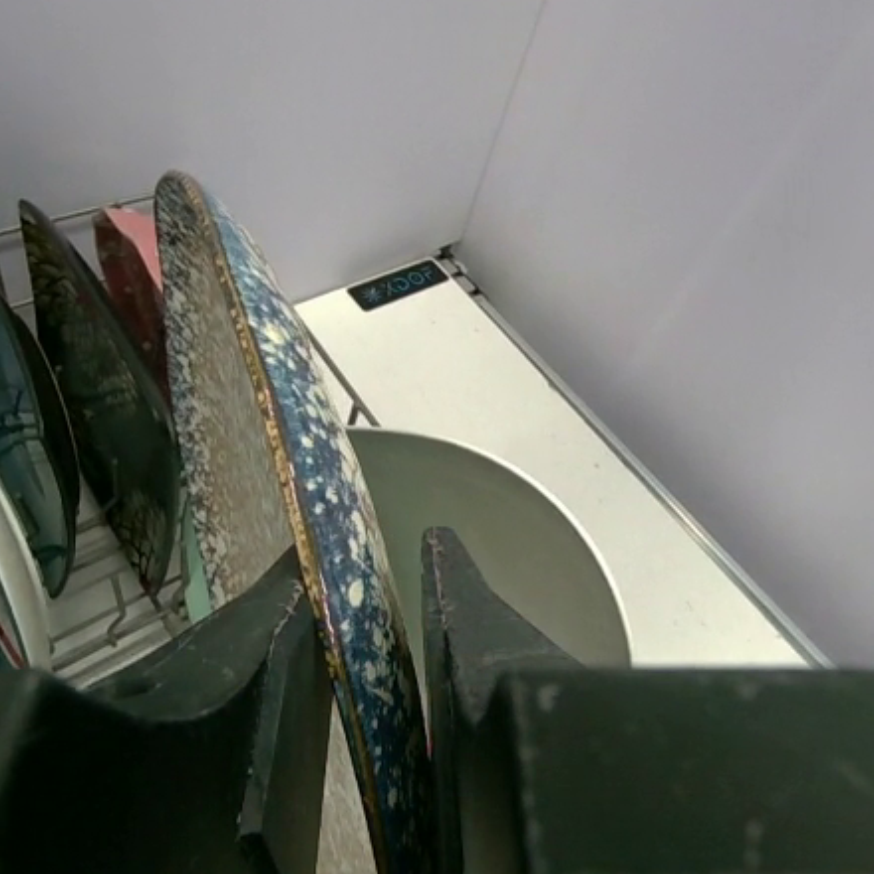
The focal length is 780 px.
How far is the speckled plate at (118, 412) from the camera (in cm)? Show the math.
True size: about 21.1 cm
Edges: (53, 224), (167, 567)
Size in pixels = sqrt((167 - 53)^2 + (567 - 224)^2) = 361 px
Distance = focal length * true size / size in pixels = 780 * 21.1 / 361 = 45.6 cm
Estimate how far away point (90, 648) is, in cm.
51.6
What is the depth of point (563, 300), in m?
0.772
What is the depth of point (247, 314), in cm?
12.3
